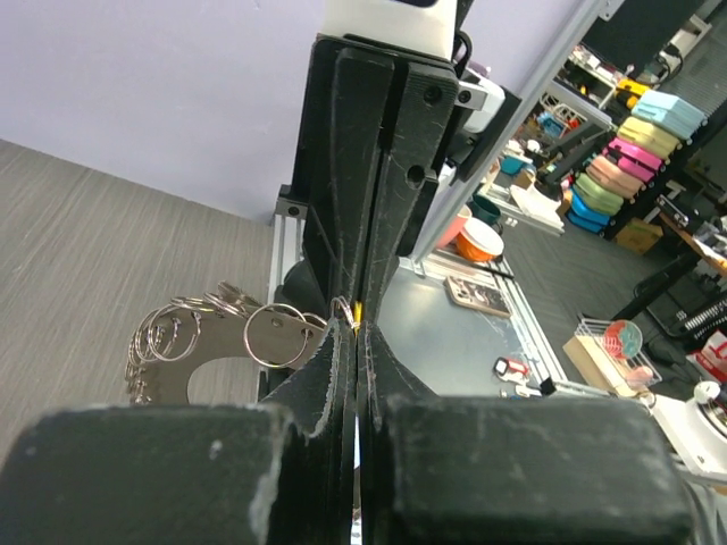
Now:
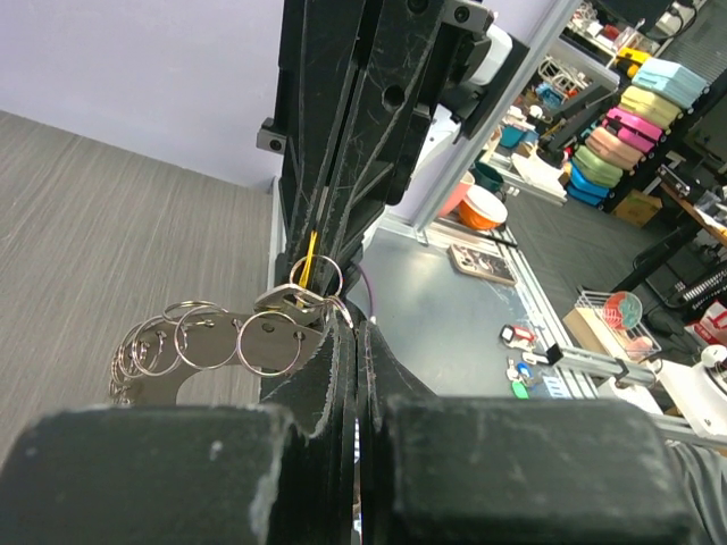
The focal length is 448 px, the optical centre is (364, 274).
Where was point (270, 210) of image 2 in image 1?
[271, 242]
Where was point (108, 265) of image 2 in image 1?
[113, 296]
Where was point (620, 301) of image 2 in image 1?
[620, 329]
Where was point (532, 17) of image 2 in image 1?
[525, 64]
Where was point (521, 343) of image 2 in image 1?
[515, 376]
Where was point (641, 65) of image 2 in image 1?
[640, 97]
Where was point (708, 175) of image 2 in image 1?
[708, 204]
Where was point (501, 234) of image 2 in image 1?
[498, 265]
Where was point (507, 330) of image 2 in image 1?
[501, 363]
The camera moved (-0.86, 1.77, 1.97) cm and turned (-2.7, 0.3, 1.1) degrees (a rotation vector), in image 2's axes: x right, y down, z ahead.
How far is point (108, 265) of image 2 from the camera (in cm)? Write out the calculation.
In image 1: (113, 296)
Lens distortion: small
With the camera's turn undone = (113, 296) rotated by (2.7, -0.3, -1.1) degrees = (111, 280)
Shift in y = 280 - 265 = 15 px
Pixels from centre = 280 - 274 = 6 px
Depth = (focal length · move down - pixels from centre · move ahead) / shift = (448 · 1.77 - 6 · 1.97) / 15 = (792.96 - 11.82) / 15 = 781.14 / 15 = 52.1 cm
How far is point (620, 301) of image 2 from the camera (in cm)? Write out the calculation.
In image 1: (620, 329)
Lens distortion: small
With the camera's turn undone = (620, 329) rotated by (2.7, -0.3, -1.1) degrees = (617, 303)
Shift in x = 617 - 620 = -3 px, too small to triangulate
Depth ≈ 257.0 cm
